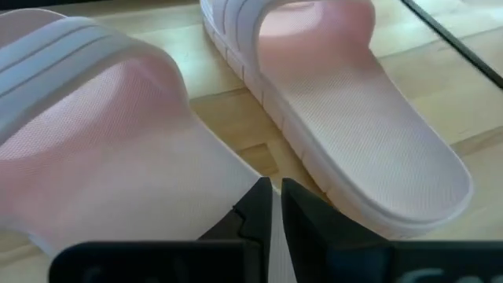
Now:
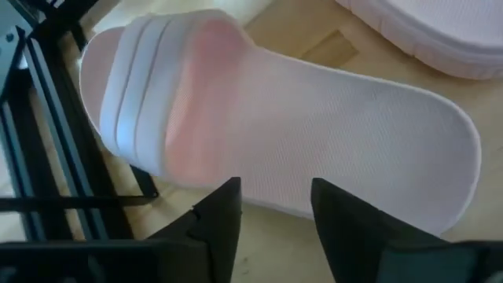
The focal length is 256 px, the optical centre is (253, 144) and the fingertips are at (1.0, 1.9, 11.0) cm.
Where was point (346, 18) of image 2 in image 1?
[276, 137]
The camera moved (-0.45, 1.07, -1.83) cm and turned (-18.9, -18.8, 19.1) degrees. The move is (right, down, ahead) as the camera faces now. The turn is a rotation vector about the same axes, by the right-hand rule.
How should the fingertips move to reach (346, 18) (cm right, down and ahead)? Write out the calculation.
Match in image 1: (276, 137)
Lens distortion: small
With the camera's turn undone = (276, 137) rotated by (18.9, 18.8, -19.1) degrees = (351, 20)
Parallax in x = 351 - 346 = 5 px, too small to triangulate
Depth by eye ≈ 16.8 cm
Right of the camera ≈ 6.2 cm
Down from the camera ≈ -8.4 cm
From the fingertips = (right, down, depth) - fingertips = (6.2, -8.4, 16.8) - (1.0, 1.9, 11.0) = (5.2, -10.3, 5.8) cm
Between the fingers? no
